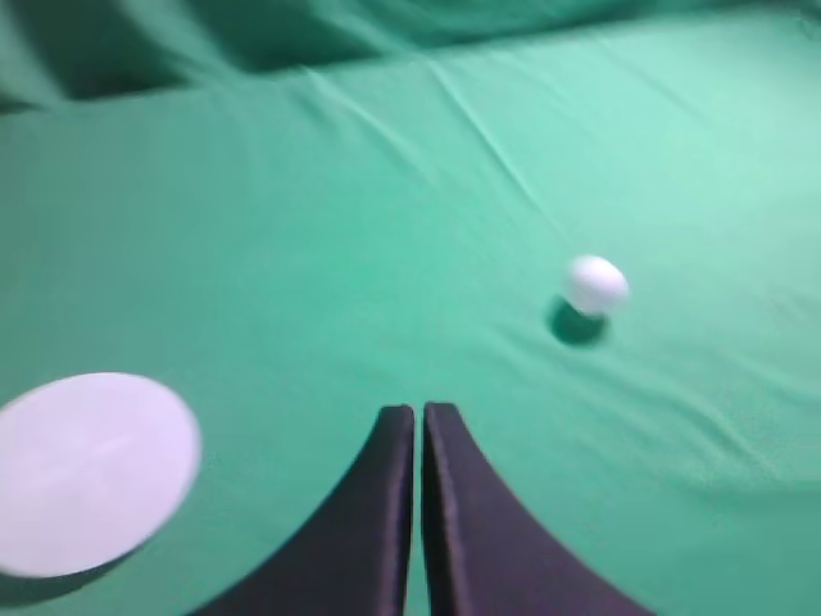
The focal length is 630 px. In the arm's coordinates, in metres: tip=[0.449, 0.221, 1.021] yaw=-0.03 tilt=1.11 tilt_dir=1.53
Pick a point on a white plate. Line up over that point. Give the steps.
White plate: pixel (90, 467)
Spot straight below the gripper: below the picture
Error right in the picture: about -0.172 m
Error up in the picture: about 0.102 m
Picture right, in the arm's axes = (cos(yaw), sin(yaw)) = (cos(-0.03), sin(-0.03)) = (1.000, -0.030)
Picture up, in the arm's axes = (-sin(yaw), cos(yaw)) = (0.030, 1.000)
Move = error right * picture right + error up * picture up = -0.172 * (1.000, -0.030) + 0.102 * (0.030, 1.000) = (-0.169, 0.107) m
Goal = tip + move = (0.449, 0.221) + (-0.169, 0.107) = (0.280, 0.328) m
Length of the move = sqrt((-0.169)^2 + 0.107^2) = 0.200 m
Lined up to begin with (within 0.02 m)? 0.200 >= 0.02, so no
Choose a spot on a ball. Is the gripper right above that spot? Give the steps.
Ball: pixel (594, 282)
Spot straight below the gripper: below the picture
Error right in the picture: about 0.120 m
Error up in the picture: about 0.225 m
Picture right, in the arm's axes = (cos(yaw), sin(yaw)) = (cos(-0.03), sin(-0.03)) = (1.000, -0.030)
Picture up, in the arm's axes = (-sin(yaw), cos(yaw)) = (0.030, 1.000)
Move = error right * picture right + error up * picture up = 0.120 * (1.000, -0.030) + 0.225 * (0.030, 1.000) = (0.127, 0.221) m
Goal = tip + move = (0.449, 0.221) + (0.127, 0.221) = (0.576, 0.442) m
Length of the move = sqrt(0.127^2 + 0.221^2) = 0.255 m
Lined up (within 0.02 m)? 0.255 >= 0.02, so no
